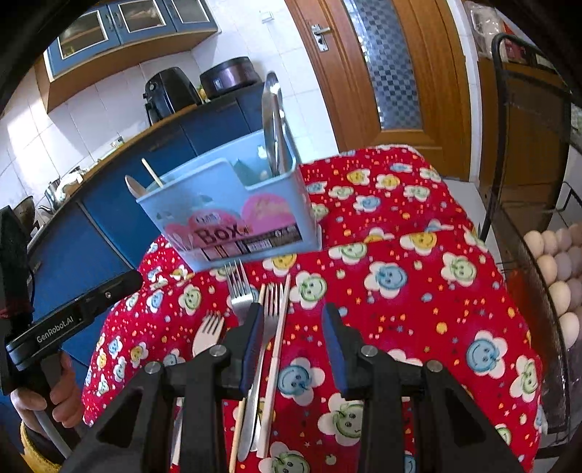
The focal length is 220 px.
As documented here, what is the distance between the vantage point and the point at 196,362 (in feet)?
0.226

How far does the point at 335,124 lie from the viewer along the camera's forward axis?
1.165m

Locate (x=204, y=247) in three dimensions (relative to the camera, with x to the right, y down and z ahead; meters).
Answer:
(-0.105, -0.006, 0.253)

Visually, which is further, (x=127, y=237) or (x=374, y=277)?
(x=127, y=237)

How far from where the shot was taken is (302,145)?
4.585ft

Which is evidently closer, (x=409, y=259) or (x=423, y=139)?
(x=409, y=259)

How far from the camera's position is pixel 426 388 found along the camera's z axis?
56 millimetres

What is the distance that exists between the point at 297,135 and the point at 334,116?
1.017ft

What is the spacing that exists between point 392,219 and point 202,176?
8.36 inches

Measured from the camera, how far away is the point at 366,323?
0.167 metres

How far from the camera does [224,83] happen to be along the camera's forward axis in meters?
0.902

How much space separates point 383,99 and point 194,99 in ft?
3.276

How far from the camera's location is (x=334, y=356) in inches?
3.42

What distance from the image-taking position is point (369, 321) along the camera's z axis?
167 millimetres

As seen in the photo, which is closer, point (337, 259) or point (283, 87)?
point (337, 259)

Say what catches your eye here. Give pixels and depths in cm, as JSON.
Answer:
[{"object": "light blue utensil box", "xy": [233, 211], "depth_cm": 21.0}]

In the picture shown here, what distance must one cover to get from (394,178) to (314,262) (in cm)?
19.5

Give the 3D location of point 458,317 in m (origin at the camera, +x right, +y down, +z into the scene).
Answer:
(0.131, 0.051, 0.134)
